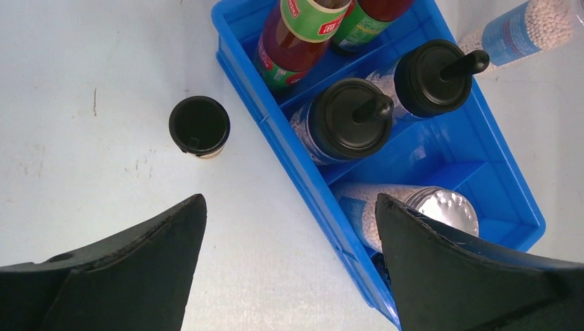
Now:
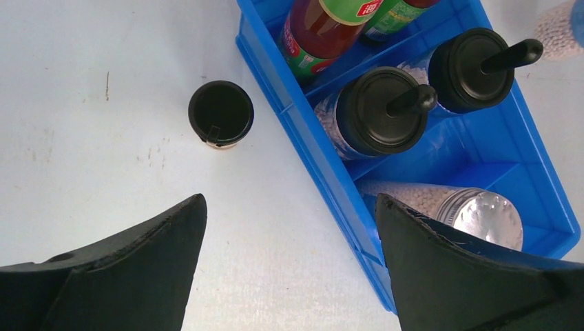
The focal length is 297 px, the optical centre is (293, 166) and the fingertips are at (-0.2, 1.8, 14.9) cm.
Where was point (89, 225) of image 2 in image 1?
[80, 233]
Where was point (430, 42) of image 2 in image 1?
[401, 50]
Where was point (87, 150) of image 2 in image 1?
[76, 163]
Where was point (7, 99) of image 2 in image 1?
out of view
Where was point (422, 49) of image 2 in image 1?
[394, 57]
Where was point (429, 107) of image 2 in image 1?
[386, 114]
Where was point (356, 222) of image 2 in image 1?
[334, 223]
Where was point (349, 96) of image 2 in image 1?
[318, 106]
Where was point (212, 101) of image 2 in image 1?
[190, 115]
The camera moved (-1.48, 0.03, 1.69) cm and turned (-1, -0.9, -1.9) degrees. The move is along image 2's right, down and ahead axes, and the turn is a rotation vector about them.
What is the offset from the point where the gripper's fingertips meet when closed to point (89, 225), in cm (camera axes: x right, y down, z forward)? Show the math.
In image 1: (80, 233)
Lens distortion: small
Without the rotation = (80, 233) rotated by (1, 0.9, 1.9) degrees = (86, 220)
Disparity in y = 220 − 225 = -5 px, too small to triangulate
Depth by eye ≈ 25.9 cm
Right of the camera ≈ -18.1 cm
Down from the camera ≈ 5.2 cm
From the fingertips = (right, down, depth) − fingertips = (-18.1, 5.2, 25.9) − (-0.2, 1.8, 14.9) = (-17.9, 3.4, 11.0) cm
Between the fingers? no
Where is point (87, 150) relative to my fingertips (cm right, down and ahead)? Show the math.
In image 1: (76, 163)
Lens distortion: small
Without the rotation = (76, 163) rotated by (1, 0.9, 1.9) degrees = (83, 151)
Disparity in x = 83 − 87 = -4 px, too small to triangulate
Depth by eye ≈ 25.9 cm
Right of the camera ≈ -18.2 cm
Down from the camera ≈ -1.4 cm
From the fingertips = (right, down, depth) − fingertips = (-18.2, -1.4, 25.9) − (-0.2, 1.8, 14.9) = (-18.0, -3.2, 11.0) cm
Between the fingers? no
